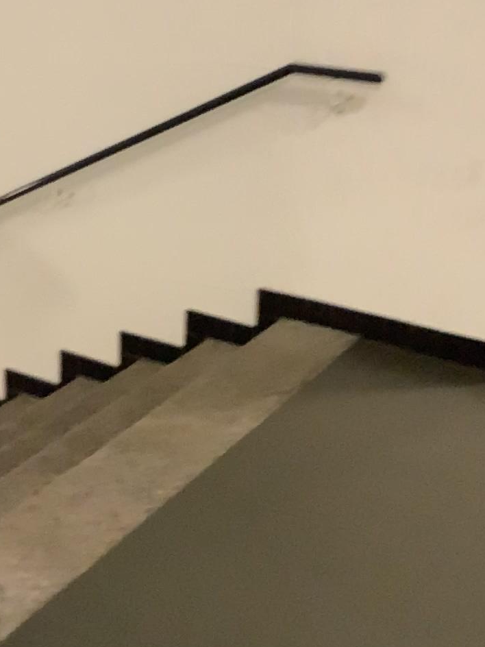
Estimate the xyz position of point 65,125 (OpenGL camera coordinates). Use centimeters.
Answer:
(-67, 75, -409)

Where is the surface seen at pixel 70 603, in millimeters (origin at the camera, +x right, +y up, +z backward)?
(-368, -599, -2352)

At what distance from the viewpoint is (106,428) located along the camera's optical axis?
129 inches

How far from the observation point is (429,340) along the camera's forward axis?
12.2 feet

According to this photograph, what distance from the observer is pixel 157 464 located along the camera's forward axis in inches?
115

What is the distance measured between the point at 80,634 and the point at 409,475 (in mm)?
1072

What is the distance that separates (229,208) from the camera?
12.7 ft

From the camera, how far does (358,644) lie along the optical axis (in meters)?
2.30

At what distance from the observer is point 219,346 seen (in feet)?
12.4

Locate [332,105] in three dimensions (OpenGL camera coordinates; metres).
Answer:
(0.29, 0.71, -3.58)

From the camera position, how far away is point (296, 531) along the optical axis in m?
2.68

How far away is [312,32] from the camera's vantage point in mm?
3532

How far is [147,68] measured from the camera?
3854mm
